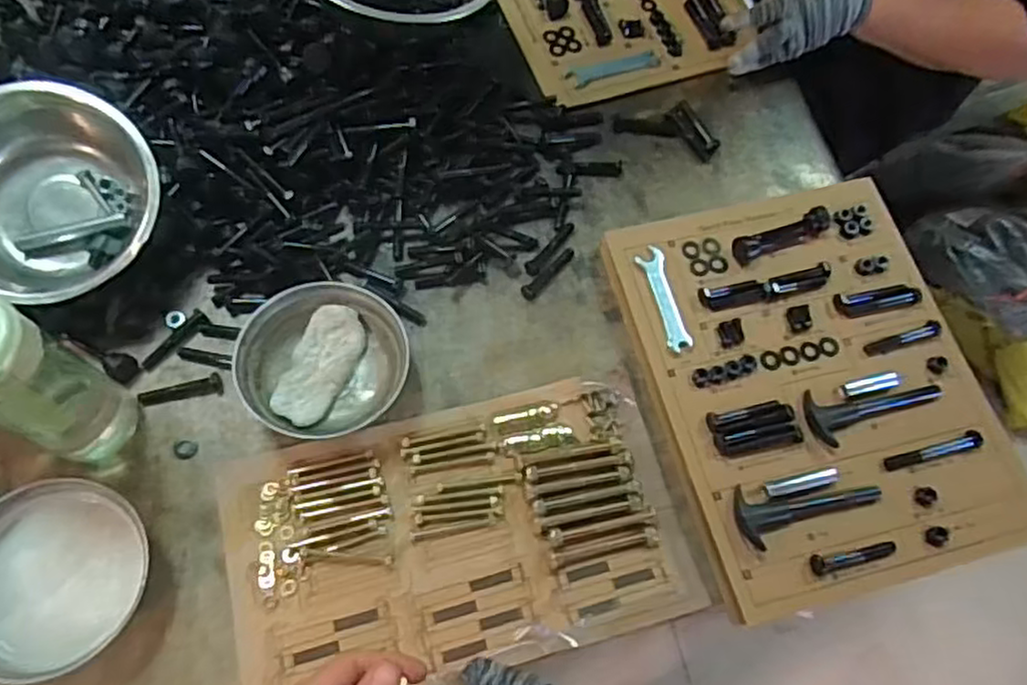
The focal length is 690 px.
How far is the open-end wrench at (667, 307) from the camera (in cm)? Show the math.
Opposite edges: (647, 246), (689, 350)
True span parallel to the image plane ~ 11.0 cm
Span in the image = sqrt((689 - 647)**2 + (350 - 246)**2) = 112 px
Depth = focal length * true span / span in the image = 690 * 11.0 / 112 = 67.8 cm
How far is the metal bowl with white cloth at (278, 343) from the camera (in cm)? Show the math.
Opposite edges: (231, 360), (411, 360)
True span parallel to the image plane ~ 16.3 cm
Span in the image = 411 - 231 = 180 px
Depth = focal length * true span / span in the image = 690 * 16.3 / 180 = 62.5 cm
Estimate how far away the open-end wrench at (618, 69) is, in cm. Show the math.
Opposite edges: (565, 78), (655, 52)
True span parallel to the image plane ~ 11.0 cm
Span in the image = sqrt((655 - 565)**2 + (78 - 52)**2) = 94 px
Depth = focal length * true span / span in the image = 690 * 11.0 / 94 = 80.7 cm
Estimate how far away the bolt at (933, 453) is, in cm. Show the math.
Opposite edges: (884, 469), (983, 436)
True span parallel to the image plane ~ 9.5 cm
Span in the image = sqrt((983 - 884)**2 + (469 - 436)**2) = 104 px
Depth = focal length * true span / span in the image = 690 * 9.5 / 104 = 63.0 cm
